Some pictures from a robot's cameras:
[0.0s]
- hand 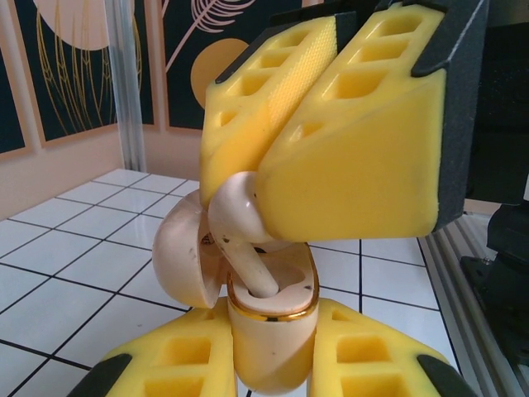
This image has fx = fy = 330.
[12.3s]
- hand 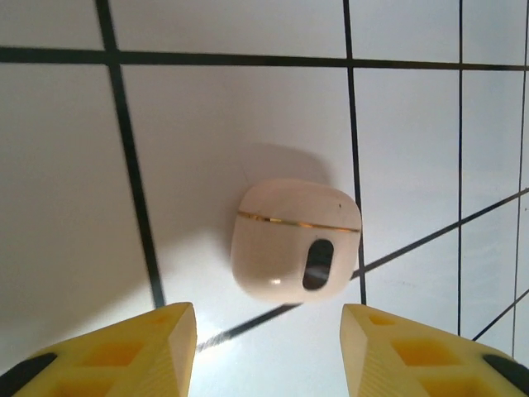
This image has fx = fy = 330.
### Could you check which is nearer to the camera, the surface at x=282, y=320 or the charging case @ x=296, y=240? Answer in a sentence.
Comparing how far the surface at x=282, y=320 and the charging case @ x=296, y=240 are from the camera, the nearer is the charging case @ x=296, y=240.

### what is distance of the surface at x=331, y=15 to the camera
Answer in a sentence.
From where the picture was taken, the surface at x=331, y=15 is about 137 mm away.

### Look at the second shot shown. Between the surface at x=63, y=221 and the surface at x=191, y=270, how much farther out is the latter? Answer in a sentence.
The surface at x=191, y=270 sits deeper in the scene than the surface at x=63, y=221, by 23 mm.

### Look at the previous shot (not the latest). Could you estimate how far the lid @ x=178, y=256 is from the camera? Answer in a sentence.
The depth of the lid @ x=178, y=256 is 68 mm.

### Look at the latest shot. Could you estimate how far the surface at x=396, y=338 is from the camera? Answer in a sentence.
Measured from the camera, the surface at x=396, y=338 is 71 mm away.

